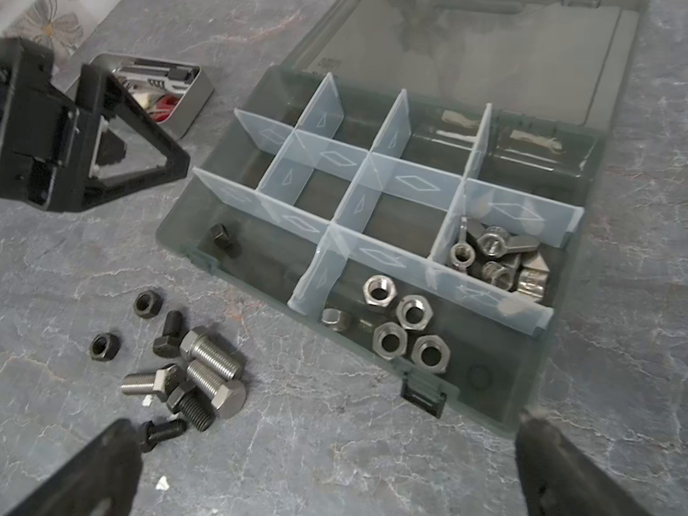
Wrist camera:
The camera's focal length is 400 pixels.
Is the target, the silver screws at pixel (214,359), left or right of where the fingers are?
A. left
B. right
A. left
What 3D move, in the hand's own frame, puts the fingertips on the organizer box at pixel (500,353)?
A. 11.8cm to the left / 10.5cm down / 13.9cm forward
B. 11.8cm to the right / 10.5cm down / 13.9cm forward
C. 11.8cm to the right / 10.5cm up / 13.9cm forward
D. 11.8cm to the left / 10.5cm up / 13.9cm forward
B. 11.8cm to the right / 10.5cm down / 13.9cm forward
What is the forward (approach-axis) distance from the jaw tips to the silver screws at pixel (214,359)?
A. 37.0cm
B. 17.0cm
B. 17.0cm
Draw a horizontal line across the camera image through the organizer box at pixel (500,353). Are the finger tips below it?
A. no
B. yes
B. yes
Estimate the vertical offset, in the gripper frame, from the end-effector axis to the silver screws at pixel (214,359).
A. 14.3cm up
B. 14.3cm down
B. 14.3cm down
